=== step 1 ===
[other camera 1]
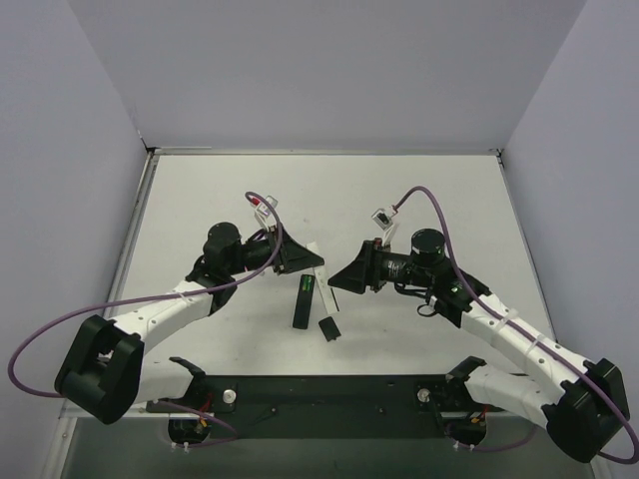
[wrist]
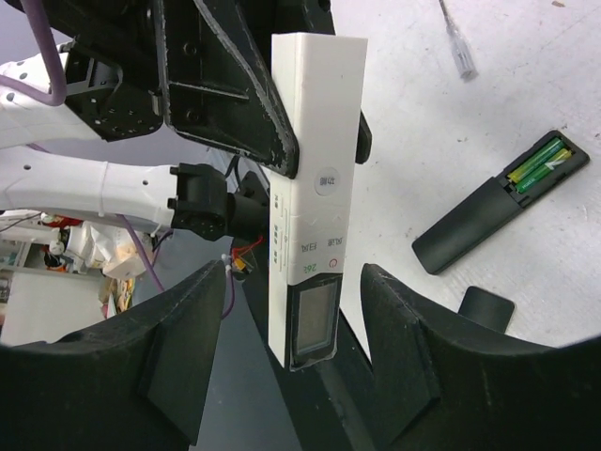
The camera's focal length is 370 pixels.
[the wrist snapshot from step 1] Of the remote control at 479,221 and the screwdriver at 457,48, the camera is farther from the screwdriver.
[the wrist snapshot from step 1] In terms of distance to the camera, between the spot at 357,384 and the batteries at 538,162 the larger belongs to the spot at 357,384.
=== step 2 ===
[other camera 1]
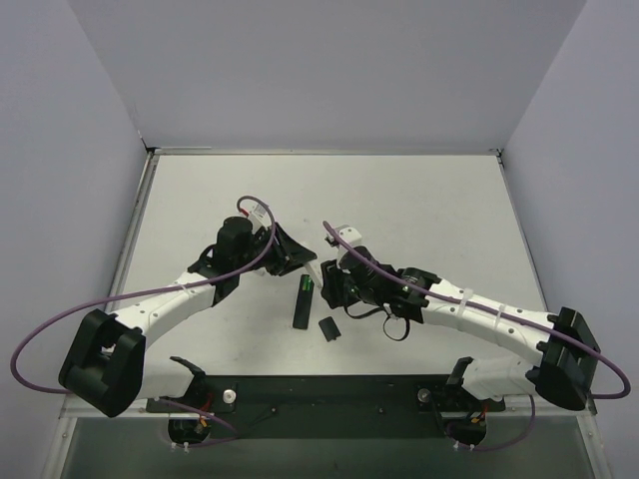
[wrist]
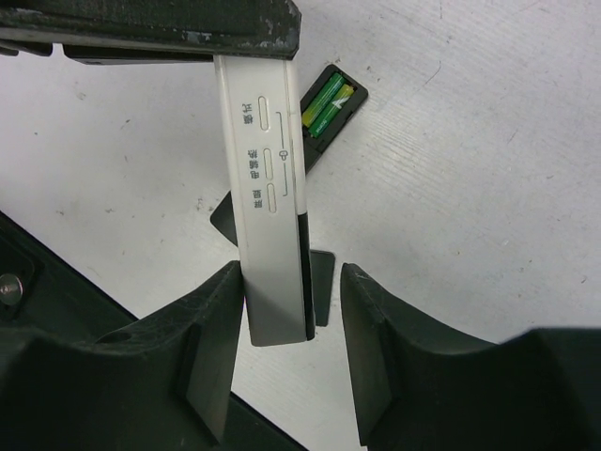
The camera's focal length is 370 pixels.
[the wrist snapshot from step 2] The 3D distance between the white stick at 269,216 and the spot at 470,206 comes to 18 centimetres.
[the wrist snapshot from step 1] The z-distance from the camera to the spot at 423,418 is 8 centimetres.
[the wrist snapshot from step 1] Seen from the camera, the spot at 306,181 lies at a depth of 14 centimetres.
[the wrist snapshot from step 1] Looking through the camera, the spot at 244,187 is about 61 centimetres away.
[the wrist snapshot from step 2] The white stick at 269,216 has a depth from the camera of 12 centimetres.
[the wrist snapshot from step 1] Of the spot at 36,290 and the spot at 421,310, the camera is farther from the spot at 36,290.
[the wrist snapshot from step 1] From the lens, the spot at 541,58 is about 31 centimetres away.
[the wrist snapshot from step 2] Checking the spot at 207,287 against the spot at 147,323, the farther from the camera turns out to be the spot at 207,287.
